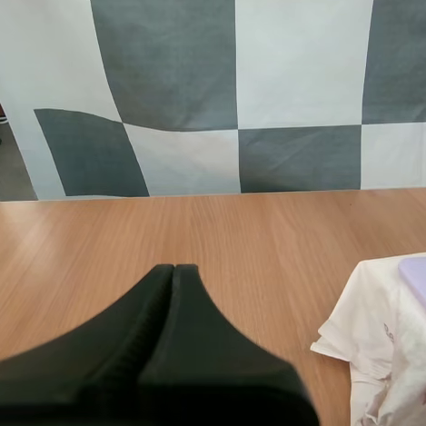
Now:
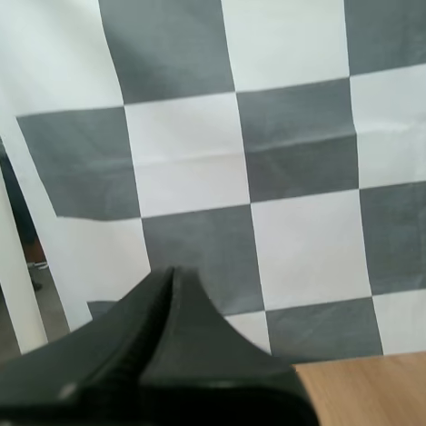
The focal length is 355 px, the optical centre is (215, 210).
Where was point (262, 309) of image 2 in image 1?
[235, 127]
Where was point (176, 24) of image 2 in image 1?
out of view
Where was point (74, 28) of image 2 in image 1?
out of view
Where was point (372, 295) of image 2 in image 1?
[362, 124]
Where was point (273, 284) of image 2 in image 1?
[251, 99]
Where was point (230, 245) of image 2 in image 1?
[203, 43]
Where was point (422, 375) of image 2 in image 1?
[399, 208]
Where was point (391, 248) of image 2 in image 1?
[397, 68]
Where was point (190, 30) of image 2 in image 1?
out of view
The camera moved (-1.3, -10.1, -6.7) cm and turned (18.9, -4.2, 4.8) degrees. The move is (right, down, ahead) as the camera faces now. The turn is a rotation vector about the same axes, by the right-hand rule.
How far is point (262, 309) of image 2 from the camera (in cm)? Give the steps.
In image 1: (235, 127)
Lens distortion: small
With the camera's turn undone = (235, 127) rotated by (-18.9, 4.2, -4.8) degrees = (259, 243)
Parallax in y = 243 - 309 = -66 px
Pixels from centre = 243 - 210 = 33 px
Depth = (focal length × move down - pixels from centre × move ahead) / parallax = (355 × (-10.1) - 33 × (-6.7)) / (-66) = (-3585.5 - (-221.1)) / (-66) = -3364.4 / (-66) = 51.0 cm
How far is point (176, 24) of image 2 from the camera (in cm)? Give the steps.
In image 1: out of view, so can't triangulate
Depth by eye ≈ 45.6 cm
